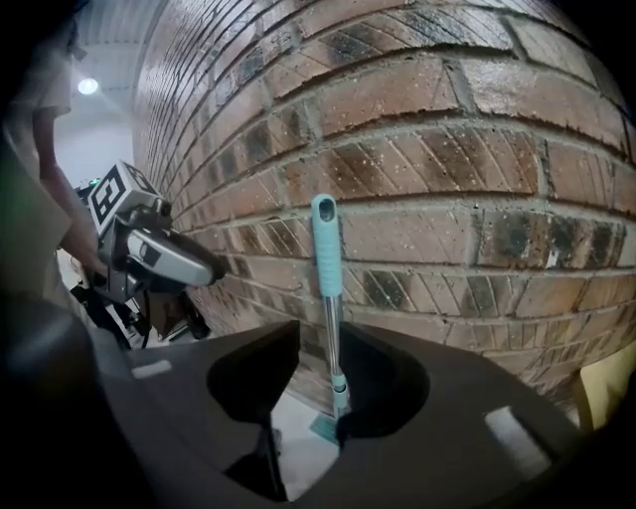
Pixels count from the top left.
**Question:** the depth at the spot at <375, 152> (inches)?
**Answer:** 4.1

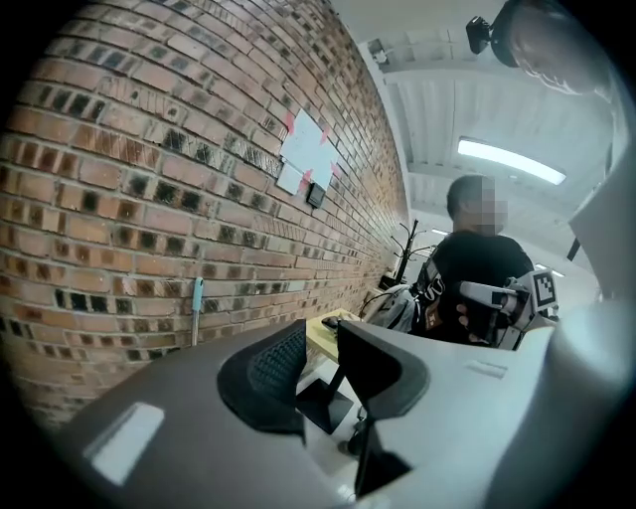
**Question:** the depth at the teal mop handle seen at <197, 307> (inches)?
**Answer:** 13.8

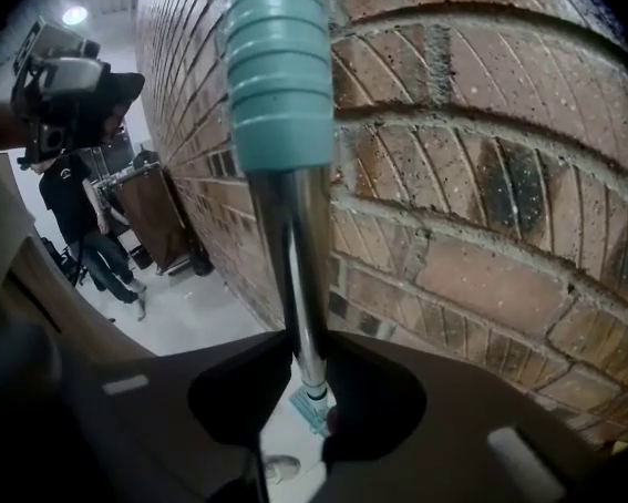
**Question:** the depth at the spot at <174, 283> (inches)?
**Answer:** 52.0

